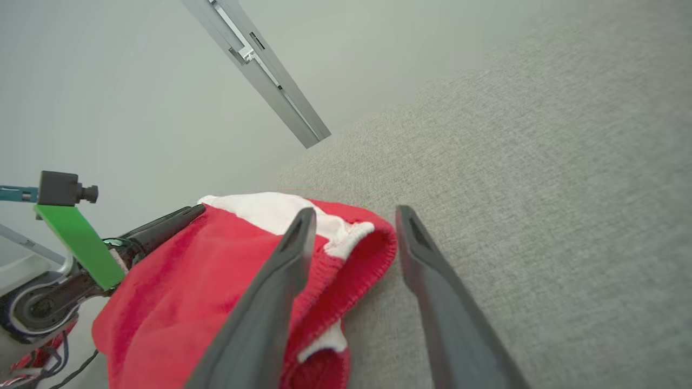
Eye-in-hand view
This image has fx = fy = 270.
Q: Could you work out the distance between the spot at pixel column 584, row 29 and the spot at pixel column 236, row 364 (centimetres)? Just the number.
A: 29.2
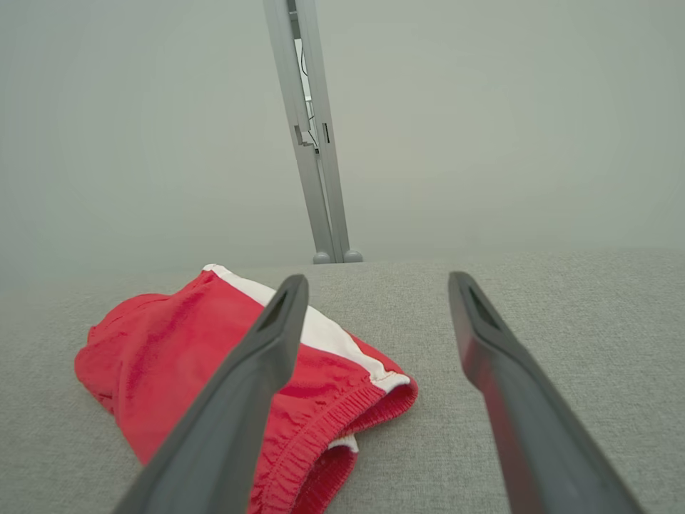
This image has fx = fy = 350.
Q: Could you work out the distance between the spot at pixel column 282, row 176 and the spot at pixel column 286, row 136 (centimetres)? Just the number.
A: 7.7
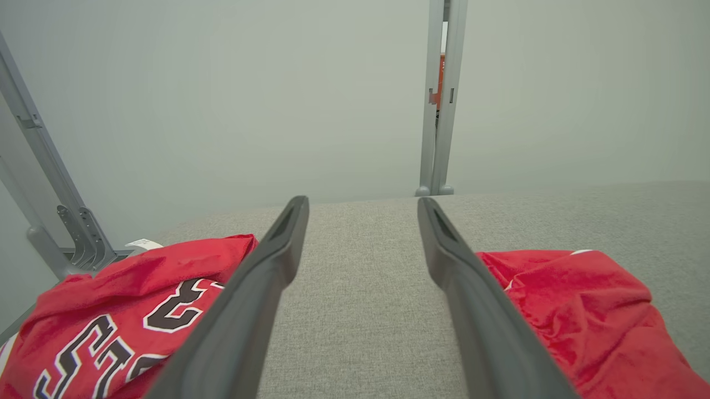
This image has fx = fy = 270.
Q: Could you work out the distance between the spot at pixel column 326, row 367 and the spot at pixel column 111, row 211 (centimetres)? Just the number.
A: 88.4
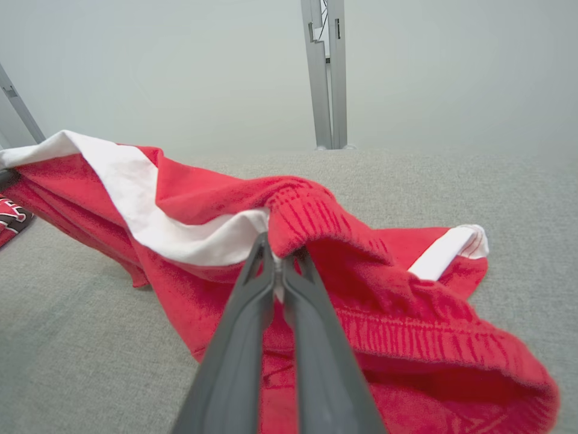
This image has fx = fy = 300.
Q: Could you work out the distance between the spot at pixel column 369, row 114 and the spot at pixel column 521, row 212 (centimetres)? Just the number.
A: 45.6
